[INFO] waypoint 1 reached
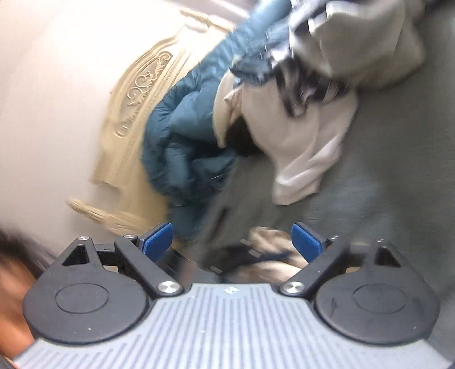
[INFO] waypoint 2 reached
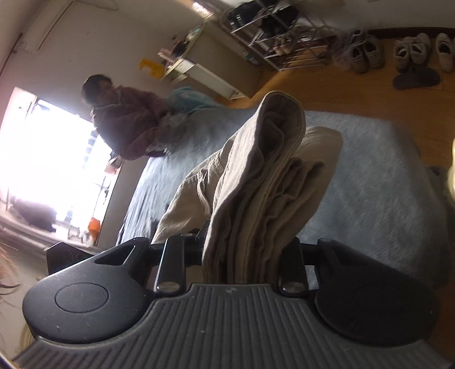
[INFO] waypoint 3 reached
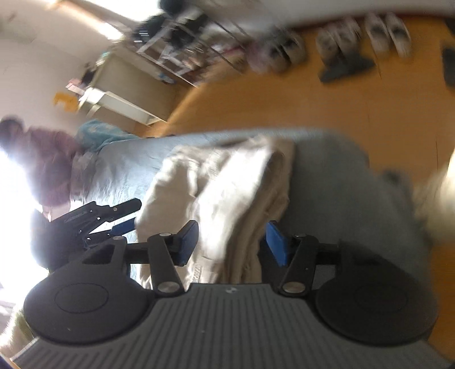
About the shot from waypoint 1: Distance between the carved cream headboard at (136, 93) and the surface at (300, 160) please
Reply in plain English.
The straight-line distance between the carved cream headboard at (136, 93) and the surface at (300, 160) is 49.2 in.
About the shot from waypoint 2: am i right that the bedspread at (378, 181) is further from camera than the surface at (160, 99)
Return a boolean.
false
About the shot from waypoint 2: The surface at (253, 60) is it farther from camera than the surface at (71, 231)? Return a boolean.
false
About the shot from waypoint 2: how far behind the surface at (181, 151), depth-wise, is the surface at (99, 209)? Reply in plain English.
Taking the surface at (181, 151) as the reference, the surface at (99, 209) is farther away by 56.1 in.
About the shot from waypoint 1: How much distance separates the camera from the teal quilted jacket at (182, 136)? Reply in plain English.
The camera sees the teal quilted jacket at (182, 136) at a depth of 34.6 in.
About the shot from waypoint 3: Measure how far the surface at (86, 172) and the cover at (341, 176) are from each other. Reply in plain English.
As the crow flies, the surface at (86, 172) to the cover at (341, 176) is 38.1 in.
